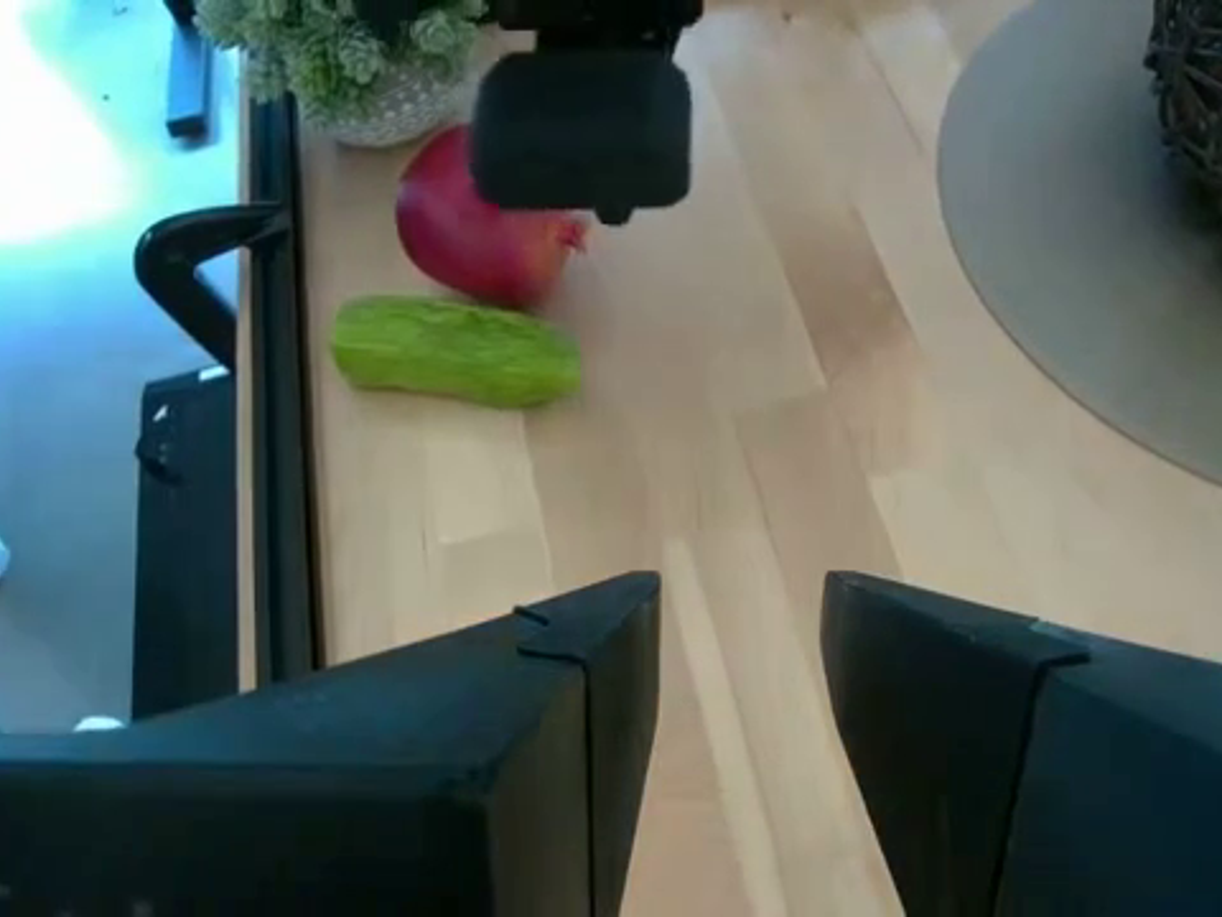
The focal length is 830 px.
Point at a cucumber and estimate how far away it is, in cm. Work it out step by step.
Location: (426, 345)
Endpoints: (450, 392), (463, 304)
Size in the image = √((463 − 450)² + (392 − 304)²) = 89 px
Actual size ≈ 4.2 cm
Distance = focal length × actual size ÷ size in the image = 830 × 4.2 ÷ 89 = 39.2 cm
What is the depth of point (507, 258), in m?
0.38
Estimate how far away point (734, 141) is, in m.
0.47
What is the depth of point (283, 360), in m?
0.41
